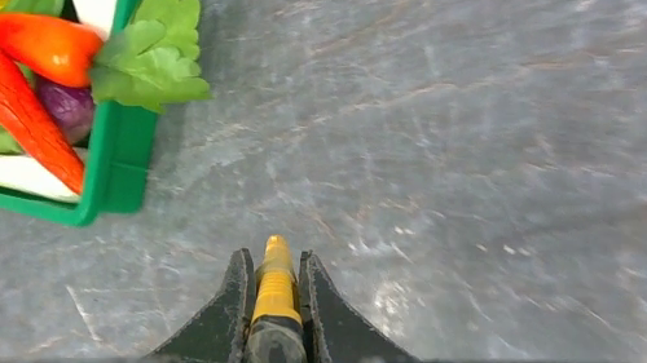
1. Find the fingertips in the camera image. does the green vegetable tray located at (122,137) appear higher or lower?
higher
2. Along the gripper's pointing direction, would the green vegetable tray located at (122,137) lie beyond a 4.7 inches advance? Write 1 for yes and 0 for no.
1
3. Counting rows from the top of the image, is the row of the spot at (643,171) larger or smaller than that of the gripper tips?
smaller
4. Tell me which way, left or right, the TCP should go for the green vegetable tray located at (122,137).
left
